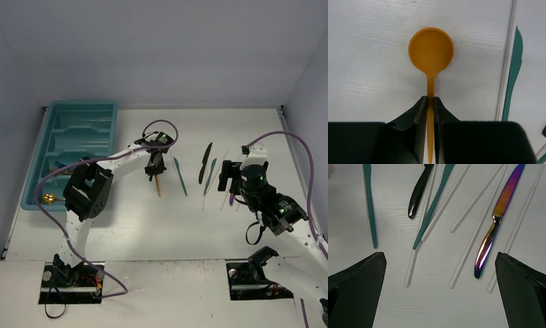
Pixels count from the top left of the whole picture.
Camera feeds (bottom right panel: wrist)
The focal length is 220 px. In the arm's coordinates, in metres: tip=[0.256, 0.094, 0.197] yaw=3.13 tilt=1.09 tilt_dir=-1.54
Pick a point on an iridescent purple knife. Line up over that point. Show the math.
Iridescent purple knife: at (501, 214)
Going straight down, the gripper lands at: (452, 270)
Offset right in the picture: about 0.079 m
Offset up in the picture: about 0.086 m
Picture right, in the arm's axes = (cos(yaw), sin(yaw)) = (cos(3.13), sin(3.13)) = (-1.000, 0.012)
Picture up, in the arm's axes = (-sin(yaw), cos(yaw)) = (-0.012, -1.000)
Move = offset right * picture right + offset up * picture up = 0.079 * (-1.000, 0.012) + 0.086 * (-0.012, -1.000) = (-0.080, -0.085) m
Goal = tip + move = (0.256, 0.094) + (-0.080, -0.085) = (0.176, 0.009) m
Length of the move = sqrt((-0.080)^2 + (-0.085)^2) = 0.117 m
Lined up before moving (within 0.02 m)? 0.117 >= 0.02, so no
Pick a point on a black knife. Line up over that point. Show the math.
Black knife: at (429, 166)
Going straight down, the gripper lands at: (452, 270)
Offset right in the picture: about -0.038 m
Offset up in the picture: about 0.177 m
Picture right, in the arm's axes = (cos(yaw), sin(yaw)) = (cos(3.13), sin(3.13)) = (-1.000, 0.012)
Picture up, in the arm's axes = (-sin(yaw), cos(yaw)) = (-0.012, -1.000)
Move = offset right * picture right + offset up * picture up = -0.038 * (-1.000, 0.012) + 0.177 * (-0.012, -1.000) = (0.036, -0.177) m
Goal = tip + move = (0.256, 0.094) + (0.036, -0.177) = (0.292, -0.083) m
Length of the move = sqrt(0.036^2 + (-0.177)^2) = 0.181 m
Lined up before moving (within 0.02 m)? 0.181 >= 0.02, so no
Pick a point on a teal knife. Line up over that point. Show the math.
Teal knife: at (368, 199)
Going straight down, the gripper lands at: (452, 270)
Offset right in the picture: about -0.143 m
Offset up in the picture: about 0.120 m
Picture right, in the arm's axes = (cos(yaw), sin(yaw)) = (cos(3.13), sin(3.13)) = (-1.000, 0.012)
Picture up, in the arm's axes = (-sin(yaw), cos(yaw)) = (-0.012, -1.000)
Move = offset right * picture right + offset up * picture up = -0.143 * (-1.000, 0.012) + 0.120 * (-0.012, -1.000) = (0.142, -0.122) m
Goal = tip + move = (0.256, 0.094) + (0.142, -0.122) = (0.398, -0.028) m
Length of the move = sqrt(0.142^2 + (-0.122)^2) = 0.187 m
Lined up before moving (within 0.02 m)? 0.187 >= 0.02, so no
